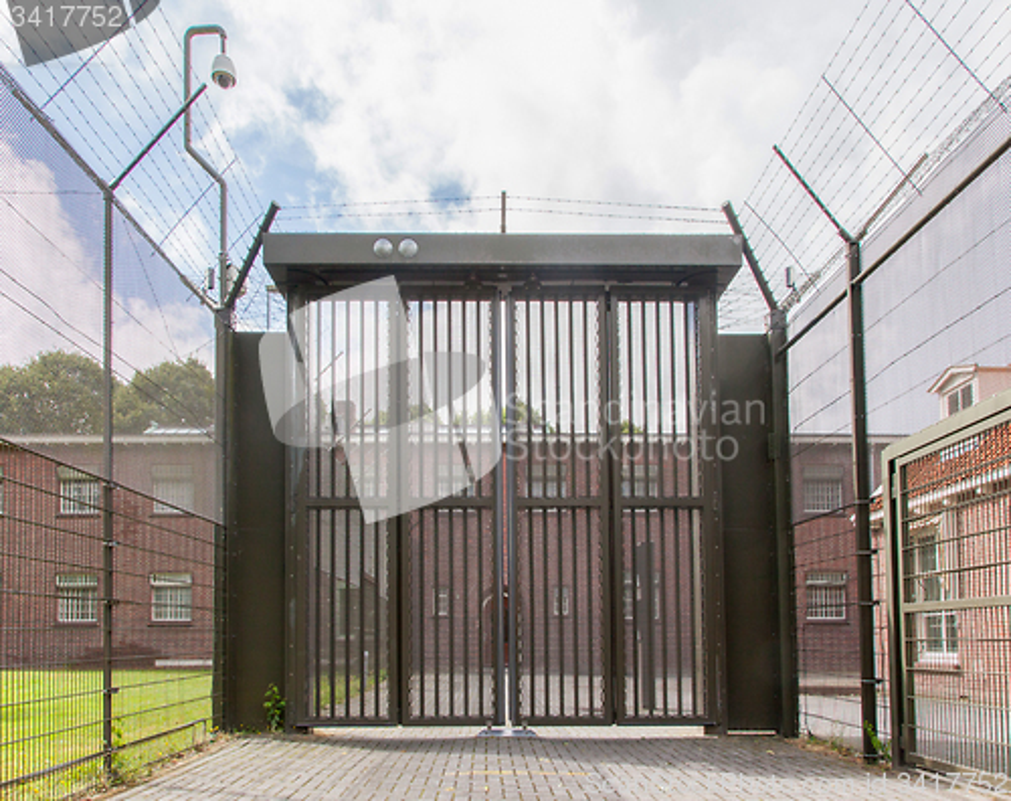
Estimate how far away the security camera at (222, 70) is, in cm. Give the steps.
Edge pixels: (223, 52), (223, 89)
Physical span ≈ 28.1 cm
Span in the image = 89 - 52 = 37 px
Focal length ≈ 980 px
Distance = focal length · physical span / span in the image = 980 · 28.1 / 37 = 744.3 cm
